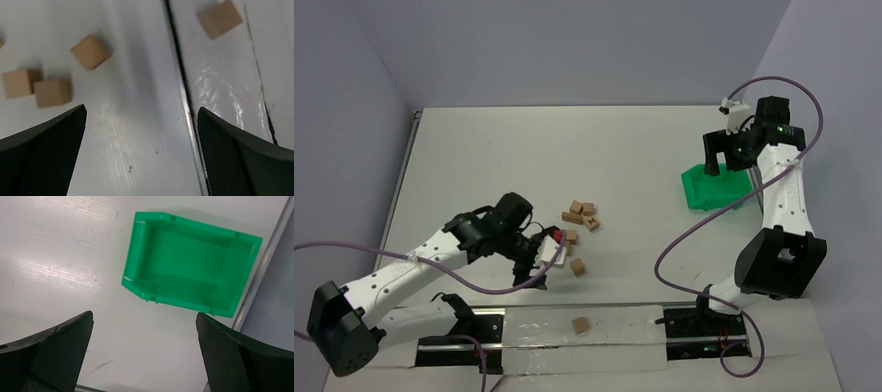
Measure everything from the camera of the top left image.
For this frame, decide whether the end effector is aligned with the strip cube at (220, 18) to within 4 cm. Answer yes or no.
no
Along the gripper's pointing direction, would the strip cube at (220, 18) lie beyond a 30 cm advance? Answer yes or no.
no
